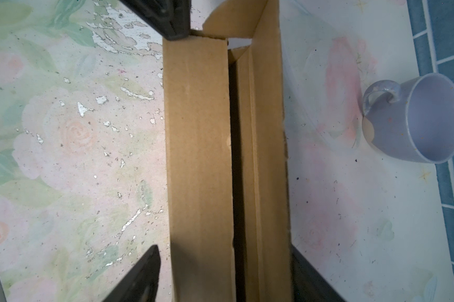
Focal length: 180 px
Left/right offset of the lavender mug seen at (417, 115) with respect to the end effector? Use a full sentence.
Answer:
The lateral move that lines the hand up with the lavender mug seen at (417, 115) is 13.3 inches to the right.
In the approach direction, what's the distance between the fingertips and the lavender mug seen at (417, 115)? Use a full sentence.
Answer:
Measured along the approach axis, the fingertips are short of the lavender mug seen at (417, 115) by 9.0 inches.
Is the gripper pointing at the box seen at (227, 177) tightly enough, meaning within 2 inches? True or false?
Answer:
True
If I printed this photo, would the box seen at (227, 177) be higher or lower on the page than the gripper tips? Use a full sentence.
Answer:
The box seen at (227, 177) is higher in the photo.
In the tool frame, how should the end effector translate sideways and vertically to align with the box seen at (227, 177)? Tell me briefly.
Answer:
Shift 0.3 inches to the right and 1.1 inches up.
